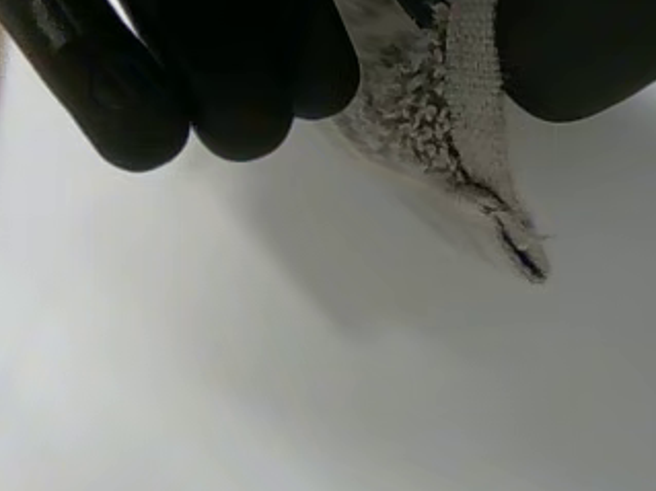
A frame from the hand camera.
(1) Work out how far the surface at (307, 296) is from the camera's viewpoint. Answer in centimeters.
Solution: 20.9cm
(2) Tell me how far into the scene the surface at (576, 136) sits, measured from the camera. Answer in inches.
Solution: 7.3in
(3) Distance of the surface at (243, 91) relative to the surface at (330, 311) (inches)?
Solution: 3.7in
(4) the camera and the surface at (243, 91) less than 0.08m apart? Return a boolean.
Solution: False
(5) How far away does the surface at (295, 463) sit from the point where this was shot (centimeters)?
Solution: 20.6cm
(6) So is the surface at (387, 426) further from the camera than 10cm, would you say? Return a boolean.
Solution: True
